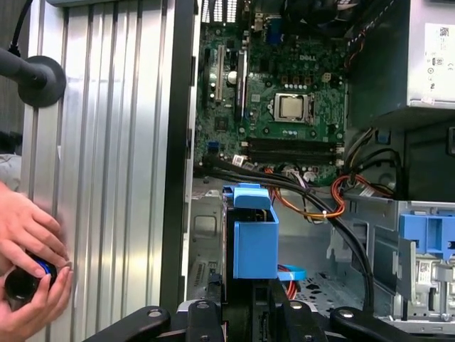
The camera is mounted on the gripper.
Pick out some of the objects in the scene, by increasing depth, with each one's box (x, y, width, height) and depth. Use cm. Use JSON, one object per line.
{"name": "metal power supply", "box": [350, 0, 105, 129], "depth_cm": 31.5}
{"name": "silver processor chip", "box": [273, 93, 41, 32], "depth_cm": 44.1}
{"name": "green expansion card", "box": [195, 18, 151, 167], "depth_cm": 44.4}

